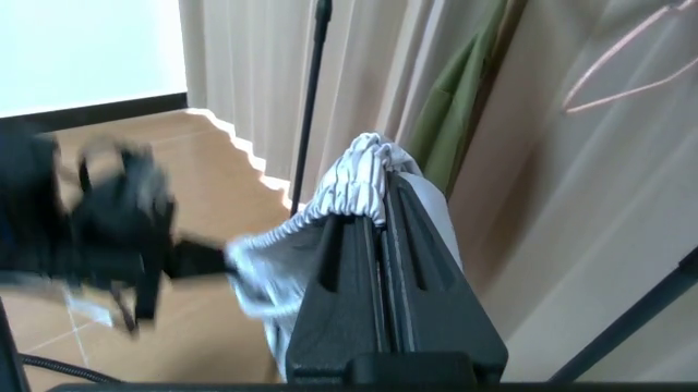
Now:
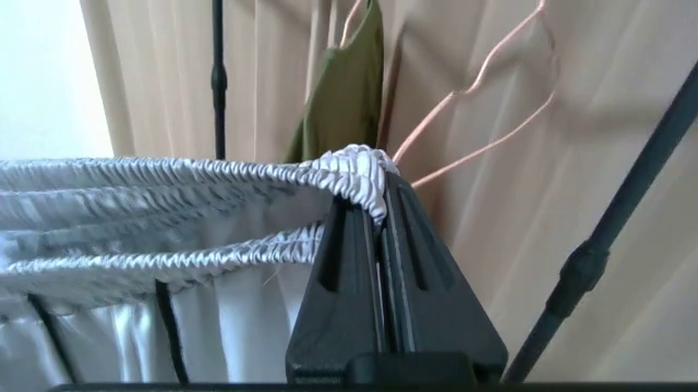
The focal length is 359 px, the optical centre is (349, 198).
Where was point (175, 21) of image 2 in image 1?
out of view
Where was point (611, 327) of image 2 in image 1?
out of view
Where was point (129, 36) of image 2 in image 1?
out of view
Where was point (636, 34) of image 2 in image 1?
out of view
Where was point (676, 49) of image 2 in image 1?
out of view
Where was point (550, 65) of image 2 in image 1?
out of view
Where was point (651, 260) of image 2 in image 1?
out of view
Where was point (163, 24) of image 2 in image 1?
out of view
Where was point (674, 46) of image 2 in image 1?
out of view
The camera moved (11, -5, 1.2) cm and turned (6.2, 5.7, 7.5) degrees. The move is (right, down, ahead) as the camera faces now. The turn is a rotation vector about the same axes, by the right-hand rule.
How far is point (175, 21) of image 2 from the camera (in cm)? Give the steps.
Same point in image 1: out of view, so can't triangulate
Estimated depth: about 88.4 cm
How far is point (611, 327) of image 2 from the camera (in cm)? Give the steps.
Same point in image 1: out of view, so can't triangulate
Estimated depth: about 59.2 cm
